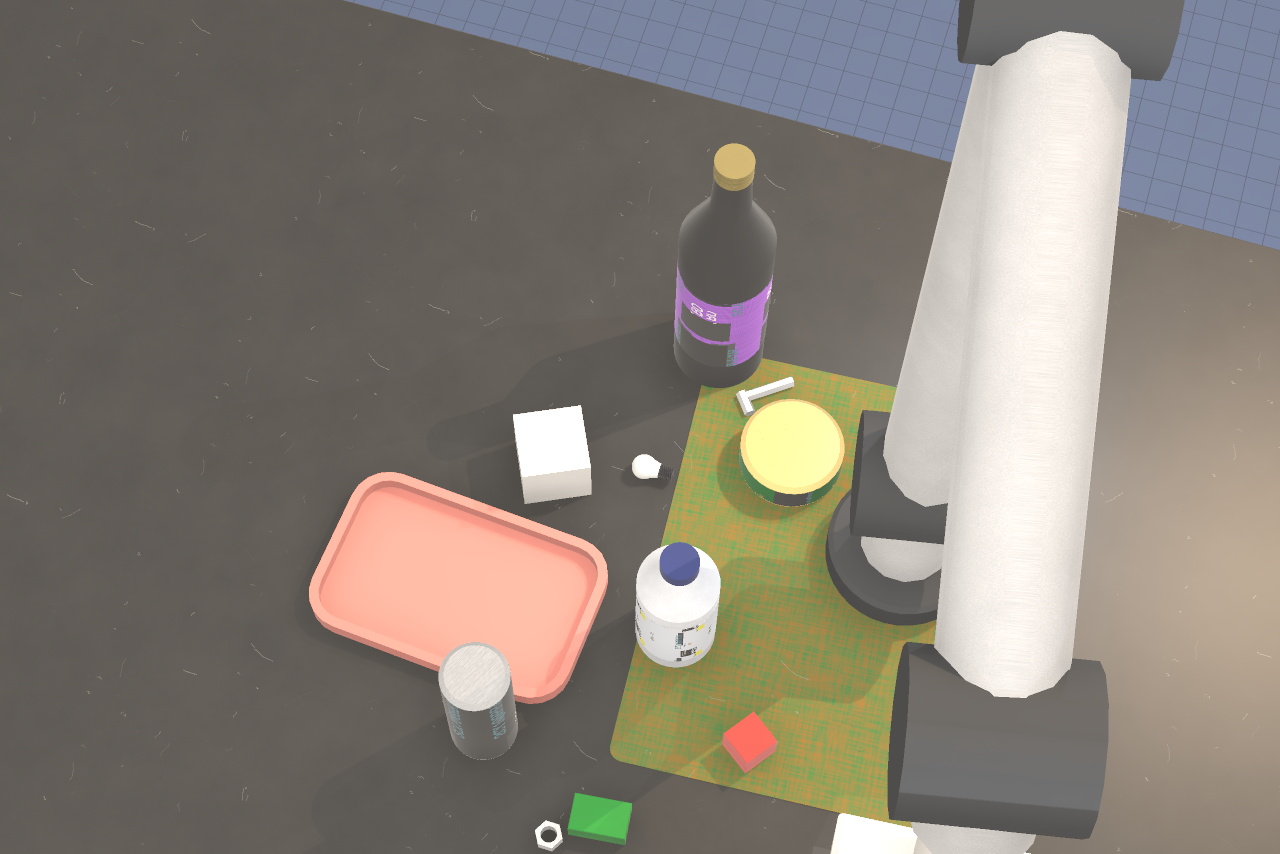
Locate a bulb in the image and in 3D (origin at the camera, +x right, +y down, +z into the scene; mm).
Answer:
(651, 468), at (9, 34, 1827)

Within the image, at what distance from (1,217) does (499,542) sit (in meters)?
0.54

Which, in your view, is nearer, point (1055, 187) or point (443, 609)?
point (1055, 187)

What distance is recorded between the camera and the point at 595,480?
6.042 ft

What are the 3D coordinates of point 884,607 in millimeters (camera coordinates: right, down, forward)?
(193, 142, 1761)

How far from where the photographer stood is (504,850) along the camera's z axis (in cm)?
171.2

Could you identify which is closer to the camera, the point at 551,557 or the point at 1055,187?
the point at 1055,187

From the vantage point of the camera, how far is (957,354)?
1430 mm

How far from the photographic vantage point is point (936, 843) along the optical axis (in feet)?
3.94

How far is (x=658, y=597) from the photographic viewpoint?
5.484 ft

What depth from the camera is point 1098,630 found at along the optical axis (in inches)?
70.48

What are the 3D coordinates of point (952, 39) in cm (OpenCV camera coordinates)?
(38.9, -48.3, 278.1)

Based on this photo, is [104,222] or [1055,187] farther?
[104,222]

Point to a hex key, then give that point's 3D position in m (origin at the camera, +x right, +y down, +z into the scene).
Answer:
(761, 392), at (0.102, -0.029, 1.866)

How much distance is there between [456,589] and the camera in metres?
1.80

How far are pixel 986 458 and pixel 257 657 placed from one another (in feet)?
2.68

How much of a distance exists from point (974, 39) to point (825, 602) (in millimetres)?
756

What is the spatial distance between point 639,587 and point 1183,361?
53.5cm

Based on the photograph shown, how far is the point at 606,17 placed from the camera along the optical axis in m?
2.79
